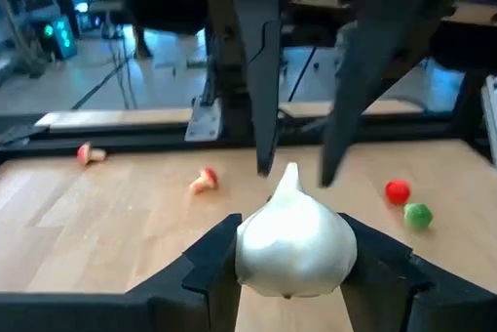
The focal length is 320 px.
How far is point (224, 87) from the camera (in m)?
0.446
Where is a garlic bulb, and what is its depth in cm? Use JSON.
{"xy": [296, 239], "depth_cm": 7.6}
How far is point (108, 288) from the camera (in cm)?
29.0
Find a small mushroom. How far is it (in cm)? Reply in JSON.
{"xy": [88, 154], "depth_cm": 46.2}
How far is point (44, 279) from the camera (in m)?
0.300
